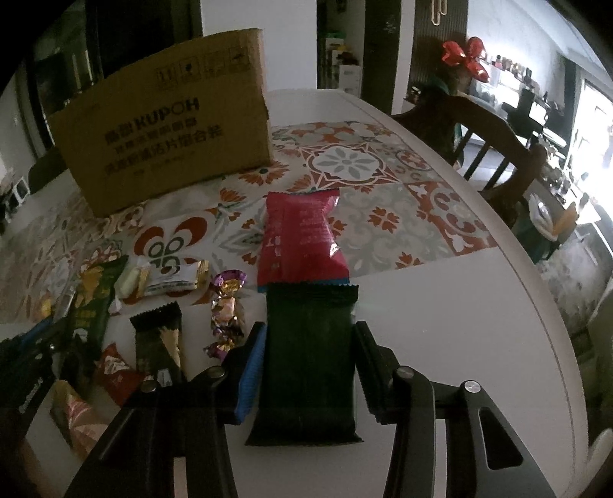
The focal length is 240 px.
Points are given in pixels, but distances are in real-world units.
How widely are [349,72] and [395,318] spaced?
3.505m

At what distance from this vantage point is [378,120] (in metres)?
0.333

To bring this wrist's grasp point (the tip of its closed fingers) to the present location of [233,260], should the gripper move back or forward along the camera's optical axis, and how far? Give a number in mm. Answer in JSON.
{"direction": "forward", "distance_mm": 30}

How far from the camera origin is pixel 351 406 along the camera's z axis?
8.7 centimetres

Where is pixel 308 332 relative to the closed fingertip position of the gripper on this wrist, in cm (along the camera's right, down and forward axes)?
(-0.2, -0.4, -1.9)

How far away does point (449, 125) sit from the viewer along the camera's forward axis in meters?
0.399

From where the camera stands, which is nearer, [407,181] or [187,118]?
[187,118]

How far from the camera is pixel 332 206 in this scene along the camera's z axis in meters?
0.161

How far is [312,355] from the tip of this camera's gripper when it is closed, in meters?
0.027

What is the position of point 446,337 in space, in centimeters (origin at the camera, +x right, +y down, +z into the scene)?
(8.2, 4.5, 12.2)

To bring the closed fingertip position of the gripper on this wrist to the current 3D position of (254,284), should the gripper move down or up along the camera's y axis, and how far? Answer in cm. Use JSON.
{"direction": "up", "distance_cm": 2.4}

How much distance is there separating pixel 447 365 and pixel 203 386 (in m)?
0.125

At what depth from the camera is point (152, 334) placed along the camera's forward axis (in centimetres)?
11.3

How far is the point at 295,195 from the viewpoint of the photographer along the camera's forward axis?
6.58 inches

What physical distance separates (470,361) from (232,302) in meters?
0.144

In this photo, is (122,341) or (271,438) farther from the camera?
(122,341)

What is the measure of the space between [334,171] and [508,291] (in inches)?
7.70

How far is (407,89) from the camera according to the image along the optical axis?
5.624ft

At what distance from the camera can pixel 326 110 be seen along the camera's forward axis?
36.2cm

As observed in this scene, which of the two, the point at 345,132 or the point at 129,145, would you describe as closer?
the point at 129,145

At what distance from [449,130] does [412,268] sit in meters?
0.470

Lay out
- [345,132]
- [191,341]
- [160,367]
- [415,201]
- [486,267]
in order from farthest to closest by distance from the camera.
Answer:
[345,132]
[415,201]
[486,267]
[191,341]
[160,367]

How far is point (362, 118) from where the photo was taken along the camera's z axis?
335 mm

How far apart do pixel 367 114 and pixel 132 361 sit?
0.462m

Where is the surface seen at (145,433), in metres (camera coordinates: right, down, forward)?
(-0.045, 0.046, 0.040)

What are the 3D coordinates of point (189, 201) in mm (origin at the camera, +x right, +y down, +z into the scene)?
(-118, -60, 203)

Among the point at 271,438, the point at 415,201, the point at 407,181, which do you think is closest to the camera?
the point at 271,438
